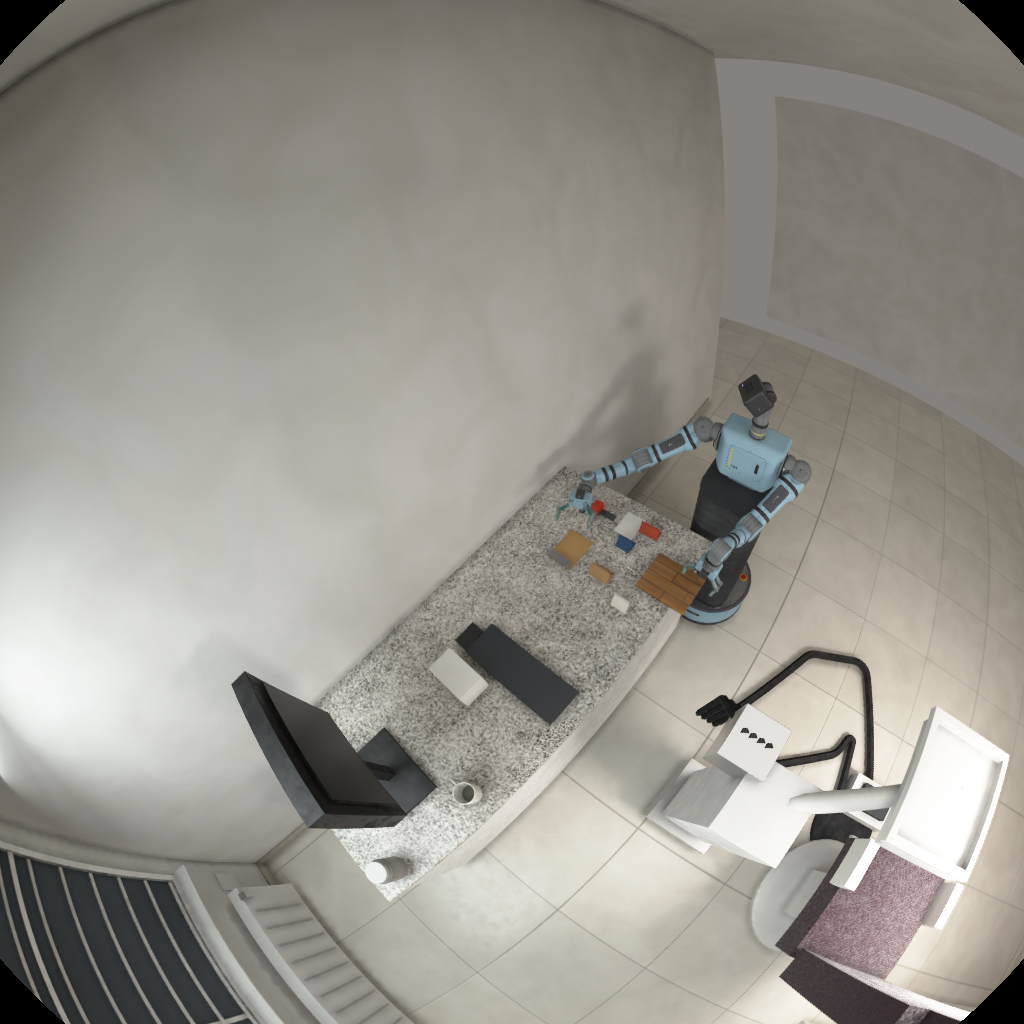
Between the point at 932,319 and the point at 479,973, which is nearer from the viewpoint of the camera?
the point at 479,973

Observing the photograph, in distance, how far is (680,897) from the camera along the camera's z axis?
49.27 inches

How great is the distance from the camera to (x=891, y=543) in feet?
6.96

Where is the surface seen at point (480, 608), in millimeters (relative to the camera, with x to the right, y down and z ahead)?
(-124, 380, 1580)

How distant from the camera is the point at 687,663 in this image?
81.38 inches

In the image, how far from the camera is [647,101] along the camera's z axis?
1.12m

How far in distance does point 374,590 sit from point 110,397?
3.524ft

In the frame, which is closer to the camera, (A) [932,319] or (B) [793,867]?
(B) [793,867]

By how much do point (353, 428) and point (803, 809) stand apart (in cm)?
166.8

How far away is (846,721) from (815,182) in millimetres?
5160

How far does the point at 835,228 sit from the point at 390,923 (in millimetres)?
7104

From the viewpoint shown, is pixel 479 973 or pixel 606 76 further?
pixel 479 973

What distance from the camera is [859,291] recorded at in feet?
10.12

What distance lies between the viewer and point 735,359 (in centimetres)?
378.3

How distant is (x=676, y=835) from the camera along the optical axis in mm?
1366

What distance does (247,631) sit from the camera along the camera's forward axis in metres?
1.05

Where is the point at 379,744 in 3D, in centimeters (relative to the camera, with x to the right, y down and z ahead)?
(-47.8, 84.0, 126.3)

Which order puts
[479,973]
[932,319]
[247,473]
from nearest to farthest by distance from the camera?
1. [247,473]
2. [479,973]
3. [932,319]

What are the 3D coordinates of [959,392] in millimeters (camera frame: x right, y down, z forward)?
(5427, -1449, 2647)

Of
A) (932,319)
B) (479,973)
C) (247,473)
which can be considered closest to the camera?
(247,473)

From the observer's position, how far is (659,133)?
4.213 feet

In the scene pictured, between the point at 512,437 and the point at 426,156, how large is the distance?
1068mm

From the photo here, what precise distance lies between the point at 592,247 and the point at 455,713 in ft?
6.09
